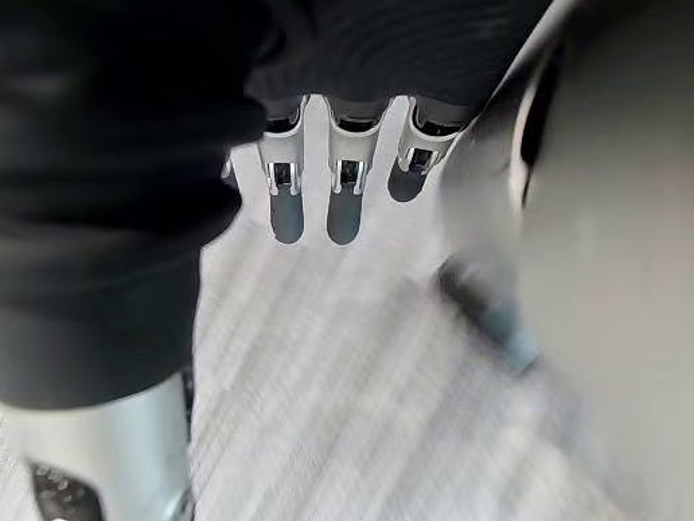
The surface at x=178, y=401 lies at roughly 61 mm from the camera.
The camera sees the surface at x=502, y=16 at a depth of 70 mm.
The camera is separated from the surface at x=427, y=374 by 554 mm.
